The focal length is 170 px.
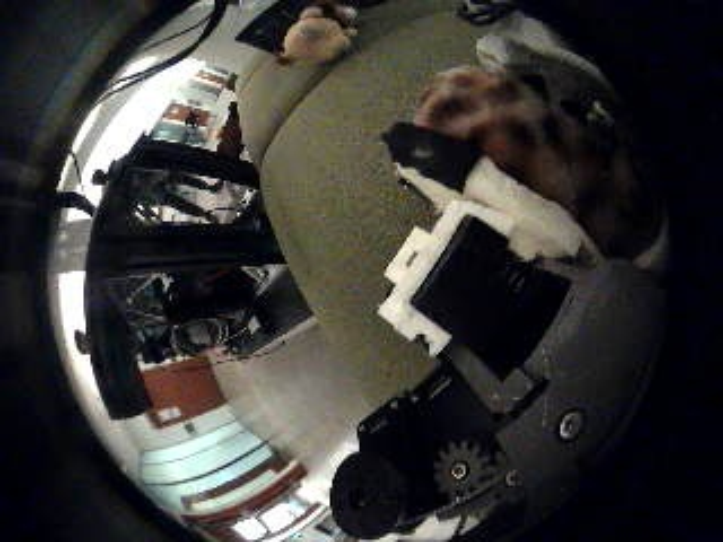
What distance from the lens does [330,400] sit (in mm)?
833

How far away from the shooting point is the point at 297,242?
7.03 inches

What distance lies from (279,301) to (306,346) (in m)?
0.626

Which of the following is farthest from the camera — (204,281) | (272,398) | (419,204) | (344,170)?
(272,398)

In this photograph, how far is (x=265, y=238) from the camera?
0.275 meters

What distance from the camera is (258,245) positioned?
0.257m

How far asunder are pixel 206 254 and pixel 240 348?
1.830ft

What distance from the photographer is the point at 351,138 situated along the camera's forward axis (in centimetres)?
13.0

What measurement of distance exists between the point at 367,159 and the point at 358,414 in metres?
1.114

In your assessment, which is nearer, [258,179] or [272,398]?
[258,179]

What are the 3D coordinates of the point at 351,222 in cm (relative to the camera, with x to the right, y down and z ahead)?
(-0.6, -3.7, 13.7)

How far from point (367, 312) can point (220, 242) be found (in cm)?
22.7

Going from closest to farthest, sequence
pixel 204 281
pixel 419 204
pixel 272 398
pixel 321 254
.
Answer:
1. pixel 419 204
2. pixel 321 254
3. pixel 204 281
4. pixel 272 398

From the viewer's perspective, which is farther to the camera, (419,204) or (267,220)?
(267,220)

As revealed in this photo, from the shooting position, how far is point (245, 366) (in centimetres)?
128.4

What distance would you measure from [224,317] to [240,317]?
2.97 inches

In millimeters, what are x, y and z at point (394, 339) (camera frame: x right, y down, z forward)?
(28, 58, 126)

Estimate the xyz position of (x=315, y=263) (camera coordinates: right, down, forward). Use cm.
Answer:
(-4.2, -0.4, 16.3)

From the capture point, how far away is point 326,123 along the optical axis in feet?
0.466

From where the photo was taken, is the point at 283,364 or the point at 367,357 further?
the point at 283,364

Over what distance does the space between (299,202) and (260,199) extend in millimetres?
340

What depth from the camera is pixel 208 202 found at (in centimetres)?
147.7

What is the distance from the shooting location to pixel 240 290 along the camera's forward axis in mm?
457
